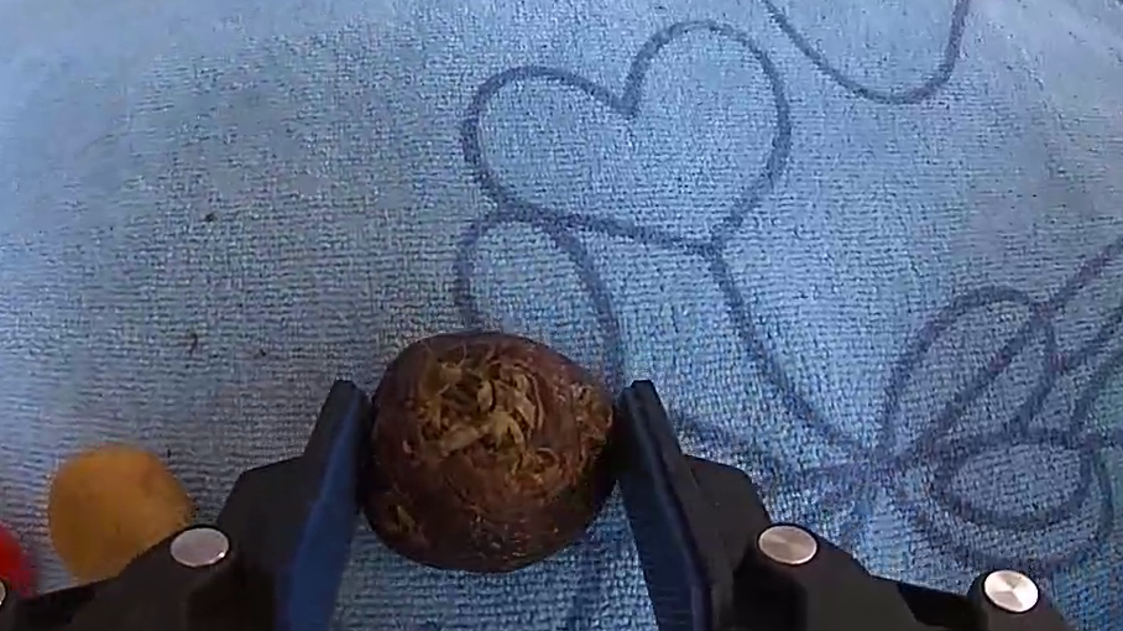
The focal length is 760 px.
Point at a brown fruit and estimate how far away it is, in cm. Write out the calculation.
Pixel: (490, 468)
Edges: (370, 441), (609, 464)
Size in pixels = sqrt((609 - 370)**2 + (464 - 441)**2) = 240 px
Physical size ~ 3.5 cm
Depth = focal length * physical size / size in pixels = 760 * 3.5 / 240 = 11.1 cm
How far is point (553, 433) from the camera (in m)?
0.106
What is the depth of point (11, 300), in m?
0.144
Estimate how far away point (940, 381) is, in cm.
12.7
